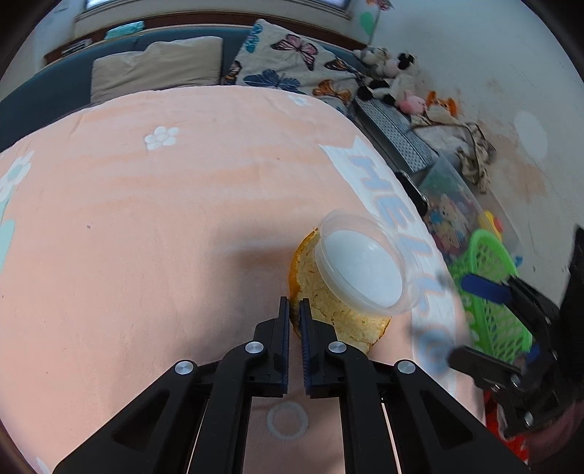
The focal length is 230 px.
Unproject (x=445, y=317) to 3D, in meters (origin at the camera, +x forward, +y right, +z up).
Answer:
(0.178, 0.154, -0.070)

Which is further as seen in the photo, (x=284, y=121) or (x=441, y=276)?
(x=284, y=121)

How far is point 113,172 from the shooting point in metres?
0.151

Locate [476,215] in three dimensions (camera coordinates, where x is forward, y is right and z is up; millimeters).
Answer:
(503, 560, 99)

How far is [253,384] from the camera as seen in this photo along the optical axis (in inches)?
2.61

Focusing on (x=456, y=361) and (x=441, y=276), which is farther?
(x=441, y=276)

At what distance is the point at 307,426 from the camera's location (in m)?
0.105

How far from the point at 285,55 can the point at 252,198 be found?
883 millimetres

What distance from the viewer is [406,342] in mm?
153

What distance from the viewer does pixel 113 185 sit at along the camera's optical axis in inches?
5.72

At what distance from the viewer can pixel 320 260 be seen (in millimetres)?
136

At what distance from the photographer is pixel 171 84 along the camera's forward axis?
1.963ft

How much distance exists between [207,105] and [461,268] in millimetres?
401

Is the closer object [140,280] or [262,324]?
[262,324]

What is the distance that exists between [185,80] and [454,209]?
1.083 meters

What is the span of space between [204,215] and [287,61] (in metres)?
0.900

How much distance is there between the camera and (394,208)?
23.3 centimetres

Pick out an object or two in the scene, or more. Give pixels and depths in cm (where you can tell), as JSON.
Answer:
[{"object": "clear plastic cup", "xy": [362, 264]}, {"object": "orange peel", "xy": [328, 291], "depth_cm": 13.3}, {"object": "peach blanket", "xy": [145, 218], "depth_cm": 14.2}]
